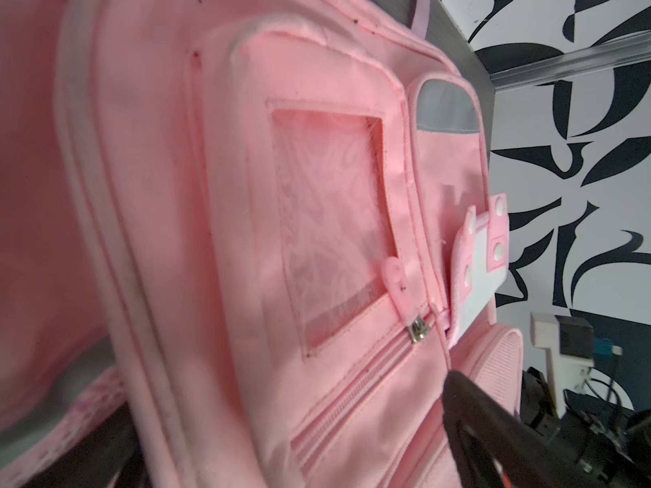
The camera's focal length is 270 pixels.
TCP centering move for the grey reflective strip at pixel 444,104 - Right: 0.093 meters, then up: 0.078 meters
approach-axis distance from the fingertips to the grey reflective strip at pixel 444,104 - 0.134 meters
